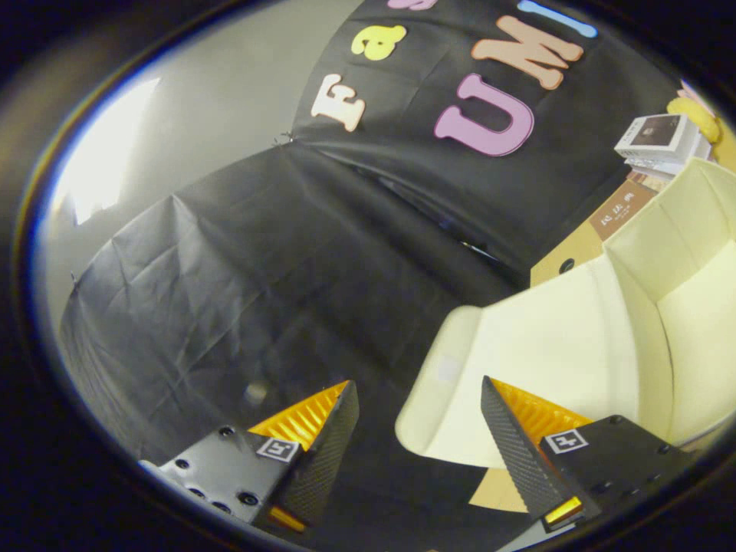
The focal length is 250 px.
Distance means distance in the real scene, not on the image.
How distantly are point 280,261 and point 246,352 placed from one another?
0.314m

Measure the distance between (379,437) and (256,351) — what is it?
389 millimetres

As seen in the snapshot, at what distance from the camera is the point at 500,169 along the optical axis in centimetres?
71.9

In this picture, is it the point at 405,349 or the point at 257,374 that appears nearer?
the point at 257,374

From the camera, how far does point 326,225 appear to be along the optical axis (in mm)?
831

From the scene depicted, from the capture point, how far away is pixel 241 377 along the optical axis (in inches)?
20.83

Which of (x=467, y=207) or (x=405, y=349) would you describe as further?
(x=467, y=207)

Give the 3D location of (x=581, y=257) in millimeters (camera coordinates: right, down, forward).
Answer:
(545, -65, 477)

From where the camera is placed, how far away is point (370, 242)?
81.7 cm

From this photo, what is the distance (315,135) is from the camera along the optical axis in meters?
1.030

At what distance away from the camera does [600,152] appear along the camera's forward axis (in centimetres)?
44.0

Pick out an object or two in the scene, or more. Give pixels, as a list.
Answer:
- cream storage box (698, 307)
- pale wall (214, 92)
- brown cardboard box (599, 238)

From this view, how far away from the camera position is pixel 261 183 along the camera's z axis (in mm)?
894

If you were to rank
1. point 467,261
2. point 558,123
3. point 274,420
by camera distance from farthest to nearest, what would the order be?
point 467,261 → point 558,123 → point 274,420

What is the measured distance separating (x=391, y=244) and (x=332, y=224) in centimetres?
21.7

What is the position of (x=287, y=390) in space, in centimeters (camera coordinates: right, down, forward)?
(-21.2, 31.1, 53.4)

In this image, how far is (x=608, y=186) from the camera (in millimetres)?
491

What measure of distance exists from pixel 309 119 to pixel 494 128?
2.825 ft
